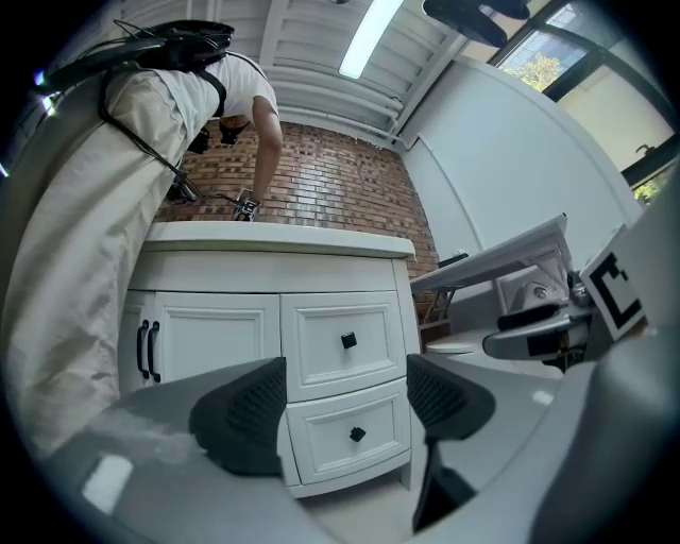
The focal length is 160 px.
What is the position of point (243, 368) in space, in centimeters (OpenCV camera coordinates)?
(-5.0, 4.8, 6.6)

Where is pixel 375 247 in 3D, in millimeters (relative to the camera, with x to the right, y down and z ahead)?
(83, -64, 395)

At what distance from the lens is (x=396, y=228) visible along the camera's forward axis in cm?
116.5

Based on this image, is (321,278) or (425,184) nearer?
(321,278)

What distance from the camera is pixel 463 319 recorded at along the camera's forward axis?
0.962 meters

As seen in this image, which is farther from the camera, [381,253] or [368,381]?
[381,253]

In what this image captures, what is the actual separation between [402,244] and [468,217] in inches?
39.48

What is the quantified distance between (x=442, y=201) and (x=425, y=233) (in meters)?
0.322

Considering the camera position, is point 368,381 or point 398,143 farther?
point 398,143

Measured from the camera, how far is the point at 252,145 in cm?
104.2

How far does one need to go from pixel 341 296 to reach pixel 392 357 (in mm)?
195

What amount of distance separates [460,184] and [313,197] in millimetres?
1148

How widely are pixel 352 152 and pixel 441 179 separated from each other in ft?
2.858

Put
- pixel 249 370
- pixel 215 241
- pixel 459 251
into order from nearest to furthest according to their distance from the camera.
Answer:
pixel 249 370, pixel 215 241, pixel 459 251

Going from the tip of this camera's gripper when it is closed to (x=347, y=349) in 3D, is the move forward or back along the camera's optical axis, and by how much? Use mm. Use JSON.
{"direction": "forward", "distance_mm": 224}

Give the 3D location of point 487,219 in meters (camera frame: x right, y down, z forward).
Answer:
(0.996, -0.367, 0.853)

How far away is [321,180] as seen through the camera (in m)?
1.102

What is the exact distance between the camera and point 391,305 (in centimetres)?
39.6

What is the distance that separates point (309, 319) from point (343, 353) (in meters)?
0.106

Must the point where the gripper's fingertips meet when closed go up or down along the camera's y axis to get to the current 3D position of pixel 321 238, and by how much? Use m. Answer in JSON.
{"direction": "up", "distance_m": 0.130}

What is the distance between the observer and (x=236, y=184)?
34.91 inches

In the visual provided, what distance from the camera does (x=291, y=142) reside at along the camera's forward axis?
1.167m

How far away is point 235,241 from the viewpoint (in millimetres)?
293

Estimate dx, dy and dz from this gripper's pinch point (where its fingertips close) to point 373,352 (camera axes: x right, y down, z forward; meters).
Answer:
(0.064, 0.133, 0.238)

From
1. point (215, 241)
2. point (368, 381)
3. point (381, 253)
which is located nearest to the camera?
point (215, 241)

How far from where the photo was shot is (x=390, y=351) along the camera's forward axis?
35.7 cm

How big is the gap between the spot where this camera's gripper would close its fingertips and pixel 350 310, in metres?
0.251
